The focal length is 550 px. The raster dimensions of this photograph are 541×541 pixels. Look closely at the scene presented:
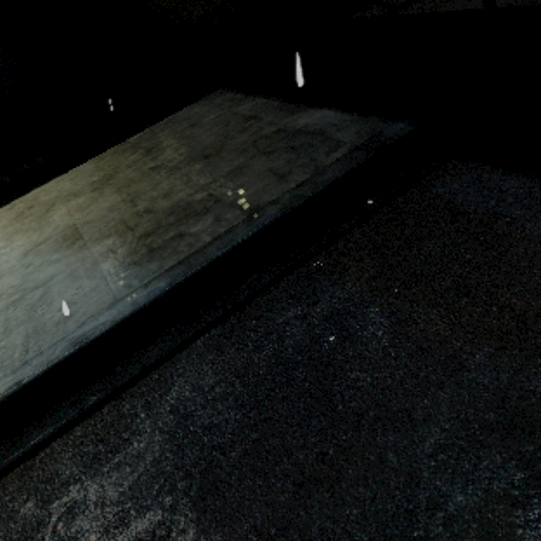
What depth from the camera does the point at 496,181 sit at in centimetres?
411

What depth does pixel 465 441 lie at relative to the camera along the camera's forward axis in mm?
2525

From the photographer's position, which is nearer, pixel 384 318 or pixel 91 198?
pixel 384 318

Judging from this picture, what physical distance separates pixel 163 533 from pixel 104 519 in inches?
17.7

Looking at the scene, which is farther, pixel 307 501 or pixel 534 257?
pixel 534 257

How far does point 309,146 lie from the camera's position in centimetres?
566

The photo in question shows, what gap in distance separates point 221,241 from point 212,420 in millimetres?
1674

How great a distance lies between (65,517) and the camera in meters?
3.44

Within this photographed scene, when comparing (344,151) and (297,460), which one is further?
(344,151)

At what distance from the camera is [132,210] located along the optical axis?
6.35 metres

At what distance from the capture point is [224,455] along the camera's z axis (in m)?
3.21

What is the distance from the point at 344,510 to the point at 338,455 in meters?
0.31

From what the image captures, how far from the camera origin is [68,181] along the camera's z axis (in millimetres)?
8564

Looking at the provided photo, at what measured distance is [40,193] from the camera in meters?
8.64

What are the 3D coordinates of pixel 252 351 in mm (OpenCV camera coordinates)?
(-94, 541, 3846)

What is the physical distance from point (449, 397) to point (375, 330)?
0.77 metres

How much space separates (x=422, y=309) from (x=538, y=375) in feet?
2.98

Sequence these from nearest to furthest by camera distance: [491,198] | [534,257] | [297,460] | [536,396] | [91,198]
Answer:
[536,396] → [297,460] → [534,257] → [491,198] → [91,198]

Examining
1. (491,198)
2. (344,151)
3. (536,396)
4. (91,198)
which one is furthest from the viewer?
(91,198)

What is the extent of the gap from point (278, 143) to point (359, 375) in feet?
11.8

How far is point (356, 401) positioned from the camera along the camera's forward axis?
305 centimetres

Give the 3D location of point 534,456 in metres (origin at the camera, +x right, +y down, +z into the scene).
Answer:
(1.16, 0.82, 2.30)

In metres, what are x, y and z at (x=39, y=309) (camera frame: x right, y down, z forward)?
(-1.95, 0.33, 5.27)
